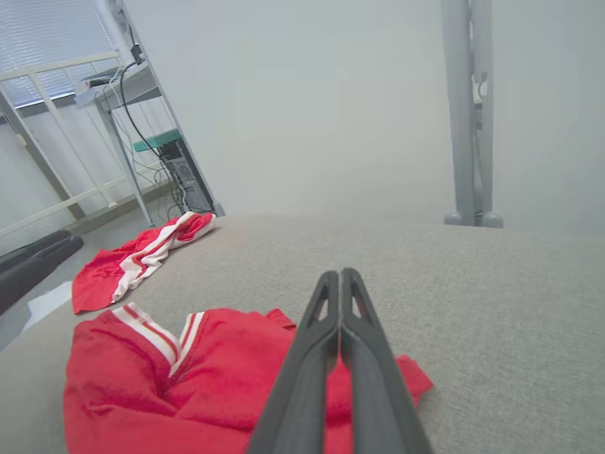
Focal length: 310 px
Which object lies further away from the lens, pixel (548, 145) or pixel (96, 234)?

pixel (96, 234)

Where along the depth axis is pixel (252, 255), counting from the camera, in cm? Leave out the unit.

45.4

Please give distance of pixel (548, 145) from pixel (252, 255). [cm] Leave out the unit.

52.0

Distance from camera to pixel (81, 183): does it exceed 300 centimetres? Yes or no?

No

